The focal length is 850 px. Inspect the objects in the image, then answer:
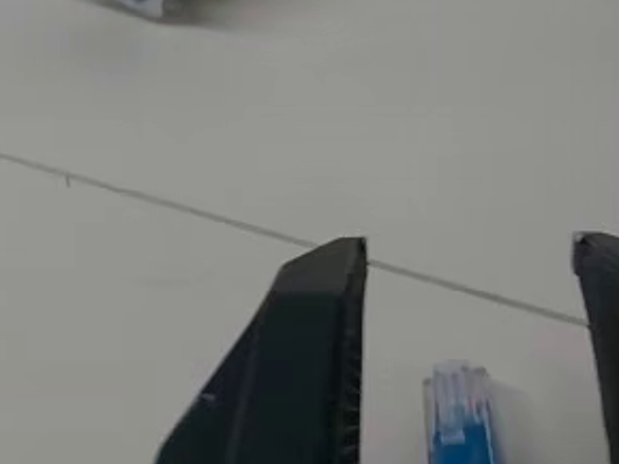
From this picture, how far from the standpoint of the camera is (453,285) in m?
0.177

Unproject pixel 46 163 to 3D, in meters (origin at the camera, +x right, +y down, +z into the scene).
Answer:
(-0.065, -0.017, 0.215)

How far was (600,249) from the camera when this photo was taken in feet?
0.289

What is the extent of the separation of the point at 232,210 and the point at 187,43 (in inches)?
2.53

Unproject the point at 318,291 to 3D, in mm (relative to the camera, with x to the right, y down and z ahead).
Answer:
(1, 5, 79)

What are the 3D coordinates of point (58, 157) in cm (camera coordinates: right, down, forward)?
(-6.2, -1.9, 21.5)

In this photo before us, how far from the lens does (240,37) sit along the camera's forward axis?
238 millimetres

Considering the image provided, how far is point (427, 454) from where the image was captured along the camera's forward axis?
0.155 metres

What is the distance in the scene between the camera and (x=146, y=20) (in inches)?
9.69

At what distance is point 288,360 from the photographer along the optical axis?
0.231 feet

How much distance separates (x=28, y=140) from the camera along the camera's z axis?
0.722ft

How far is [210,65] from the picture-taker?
0.232 meters

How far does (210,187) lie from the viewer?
20.5 cm
